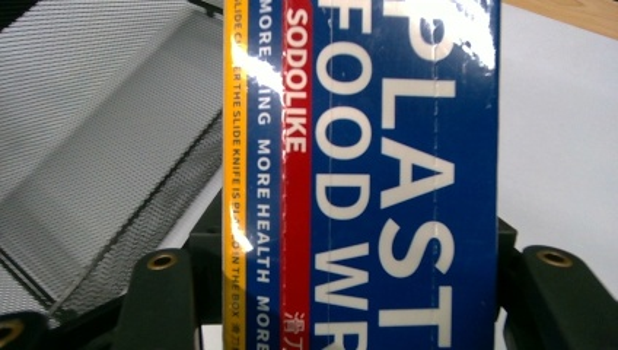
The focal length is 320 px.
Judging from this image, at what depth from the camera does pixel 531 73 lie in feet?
0.90

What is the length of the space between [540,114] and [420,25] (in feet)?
0.84

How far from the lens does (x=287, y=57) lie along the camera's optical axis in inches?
2.62

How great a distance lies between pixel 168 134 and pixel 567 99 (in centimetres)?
34.8

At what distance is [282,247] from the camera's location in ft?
0.23

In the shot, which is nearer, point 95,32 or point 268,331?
point 268,331

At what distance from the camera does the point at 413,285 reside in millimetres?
69

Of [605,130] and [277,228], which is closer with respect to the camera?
[277,228]

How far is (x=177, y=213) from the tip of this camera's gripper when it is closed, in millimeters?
181

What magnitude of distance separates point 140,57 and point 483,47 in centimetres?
36.1

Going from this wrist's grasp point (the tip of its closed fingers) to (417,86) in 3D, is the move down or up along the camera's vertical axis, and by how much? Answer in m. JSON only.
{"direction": "up", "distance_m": 0.025}

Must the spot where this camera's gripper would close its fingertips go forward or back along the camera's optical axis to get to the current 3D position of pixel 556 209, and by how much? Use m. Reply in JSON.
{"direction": "forward", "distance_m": 0.116}

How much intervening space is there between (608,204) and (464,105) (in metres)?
0.24

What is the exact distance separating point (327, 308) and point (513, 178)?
0.757 feet

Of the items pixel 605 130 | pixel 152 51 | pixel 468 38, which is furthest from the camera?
pixel 152 51

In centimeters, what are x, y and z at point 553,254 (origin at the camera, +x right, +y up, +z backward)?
(5.6, -1.8, -7.2)

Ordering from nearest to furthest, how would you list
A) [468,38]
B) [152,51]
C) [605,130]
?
1. [468,38]
2. [605,130]
3. [152,51]

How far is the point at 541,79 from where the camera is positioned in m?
0.27

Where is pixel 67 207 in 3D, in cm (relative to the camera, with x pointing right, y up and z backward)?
(-20.9, -2.9, -27.3)

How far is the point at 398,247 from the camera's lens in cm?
6.9

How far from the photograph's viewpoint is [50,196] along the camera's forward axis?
0.28 meters

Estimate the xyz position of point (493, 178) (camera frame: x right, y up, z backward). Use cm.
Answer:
(4.0, -0.1, -6.9)

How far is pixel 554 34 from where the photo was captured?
0.944ft

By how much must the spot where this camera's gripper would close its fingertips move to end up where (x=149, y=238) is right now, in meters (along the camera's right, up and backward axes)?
(-0.127, -0.041, -0.122)

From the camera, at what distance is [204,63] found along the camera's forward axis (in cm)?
32.2

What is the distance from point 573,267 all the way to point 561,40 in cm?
31.2

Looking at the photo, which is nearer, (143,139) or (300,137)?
(300,137)
